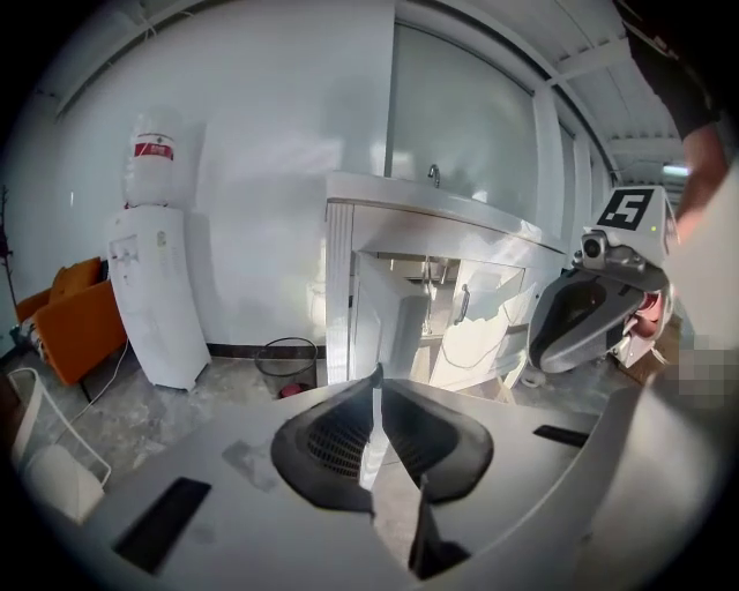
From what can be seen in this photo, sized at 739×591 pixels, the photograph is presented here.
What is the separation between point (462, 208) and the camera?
0.346m

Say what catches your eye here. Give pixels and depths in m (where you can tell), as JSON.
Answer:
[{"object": "sink", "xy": [403, 197], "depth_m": 0.303}, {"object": "water dispenser", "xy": [150, 278]}]

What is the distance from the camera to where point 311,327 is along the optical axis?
0.881m

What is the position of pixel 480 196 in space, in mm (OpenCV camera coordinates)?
(752, -684, 1005)

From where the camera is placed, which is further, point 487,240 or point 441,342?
point 441,342

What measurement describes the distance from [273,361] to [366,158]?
3.815 ft

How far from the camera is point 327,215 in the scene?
1.037 feet

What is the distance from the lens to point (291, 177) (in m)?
0.642

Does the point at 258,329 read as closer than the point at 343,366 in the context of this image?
No

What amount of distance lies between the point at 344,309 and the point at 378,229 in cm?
18.8

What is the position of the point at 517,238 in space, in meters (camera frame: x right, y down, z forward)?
(0.443, -0.173, 0.428)

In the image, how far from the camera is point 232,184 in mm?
583

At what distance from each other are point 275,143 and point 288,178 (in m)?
0.186

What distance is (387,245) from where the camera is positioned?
14.14 inches

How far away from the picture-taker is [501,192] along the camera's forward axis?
1.031 meters

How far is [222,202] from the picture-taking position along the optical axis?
1.956 feet

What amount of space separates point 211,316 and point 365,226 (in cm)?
97.3

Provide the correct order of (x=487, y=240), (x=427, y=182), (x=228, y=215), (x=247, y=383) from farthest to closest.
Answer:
(x=427, y=182)
(x=247, y=383)
(x=228, y=215)
(x=487, y=240)
